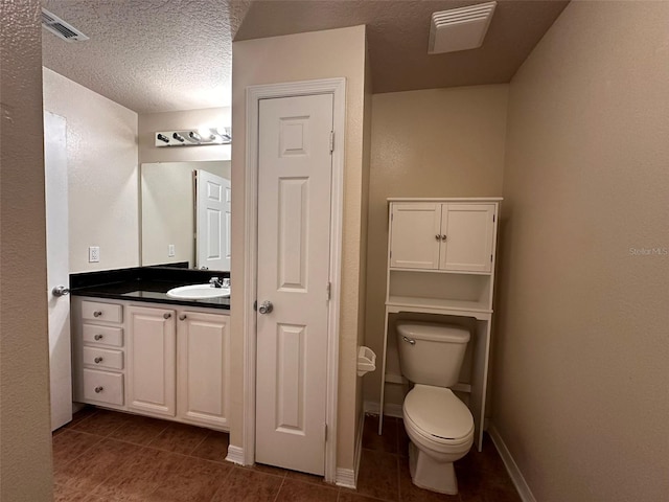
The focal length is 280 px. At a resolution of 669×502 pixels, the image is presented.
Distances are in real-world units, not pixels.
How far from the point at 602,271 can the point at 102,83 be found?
3.08m

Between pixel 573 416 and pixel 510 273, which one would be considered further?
pixel 510 273

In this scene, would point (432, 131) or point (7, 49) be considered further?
point (432, 131)

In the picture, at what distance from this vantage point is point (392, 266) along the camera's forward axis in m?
1.83

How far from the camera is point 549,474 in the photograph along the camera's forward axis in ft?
4.17

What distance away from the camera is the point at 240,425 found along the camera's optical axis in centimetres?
163

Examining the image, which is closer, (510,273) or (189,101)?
(510,273)

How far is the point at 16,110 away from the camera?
471 millimetres

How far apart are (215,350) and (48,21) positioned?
1935 millimetres

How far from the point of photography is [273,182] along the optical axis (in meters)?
1.50

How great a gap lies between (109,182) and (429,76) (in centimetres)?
253

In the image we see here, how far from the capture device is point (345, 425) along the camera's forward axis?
1.49 meters

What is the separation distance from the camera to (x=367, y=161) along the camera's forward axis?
1.74m

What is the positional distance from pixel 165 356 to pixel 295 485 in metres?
1.11

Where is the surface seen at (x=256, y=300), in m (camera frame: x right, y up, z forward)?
(-0.43, -0.28, 1.56)

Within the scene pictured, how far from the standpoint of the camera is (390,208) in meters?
1.81

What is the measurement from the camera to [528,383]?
4.90ft

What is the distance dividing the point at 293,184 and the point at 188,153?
1.42 m

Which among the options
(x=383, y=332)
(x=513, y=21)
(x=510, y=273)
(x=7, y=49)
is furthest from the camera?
(x=383, y=332)

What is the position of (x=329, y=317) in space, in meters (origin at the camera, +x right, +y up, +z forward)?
(-0.02, -0.35, 1.47)

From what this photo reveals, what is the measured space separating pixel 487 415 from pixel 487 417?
13 mm

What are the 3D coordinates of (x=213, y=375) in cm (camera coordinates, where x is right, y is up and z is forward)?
(-76, -78, 176)

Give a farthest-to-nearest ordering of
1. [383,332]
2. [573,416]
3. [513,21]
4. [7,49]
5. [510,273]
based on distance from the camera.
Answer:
[383,332] > [510,273] > [513,21] > [573,416] > [7,49]
